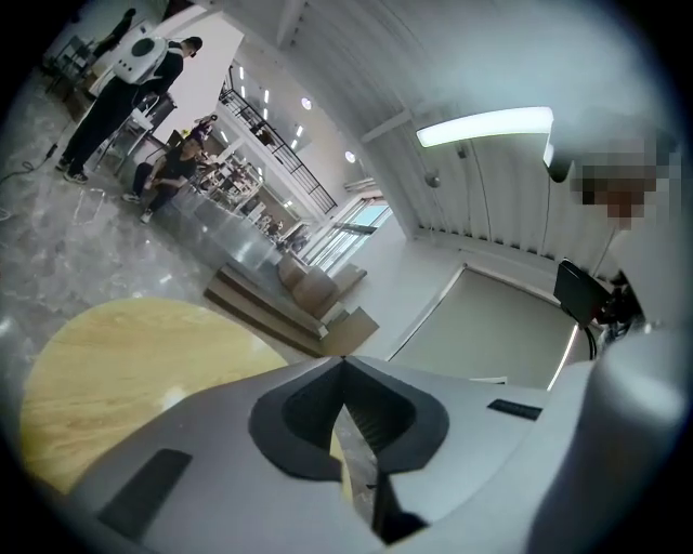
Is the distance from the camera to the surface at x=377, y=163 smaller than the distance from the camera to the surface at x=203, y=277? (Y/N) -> N
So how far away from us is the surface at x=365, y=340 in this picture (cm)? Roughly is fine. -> Relative to the camera, the surface at x=365, y=340 sits at a depth of 221cm.
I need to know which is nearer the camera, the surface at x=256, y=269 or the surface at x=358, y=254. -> Comparing how far the surface at x=256, y=269 and the surface at x=358, y=254 are from the camera, the nearer is the surface at x=256, y=269.
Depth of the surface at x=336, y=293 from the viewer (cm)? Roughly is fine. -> The camera sees the surface at x=336, y=293 at a depth of 283cm.
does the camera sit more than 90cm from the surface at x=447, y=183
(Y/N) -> Y
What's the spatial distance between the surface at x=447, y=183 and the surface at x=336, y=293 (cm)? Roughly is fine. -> In the real scene, the surface at x=447, y=183 and the surface at x=336, y=293 are separated by 233cm, point to point.
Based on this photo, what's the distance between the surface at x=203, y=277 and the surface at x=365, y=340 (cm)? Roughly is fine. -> As the crow flies, the surface at x=203, y=277 to the surface at x=365, y=340 is 218cm.
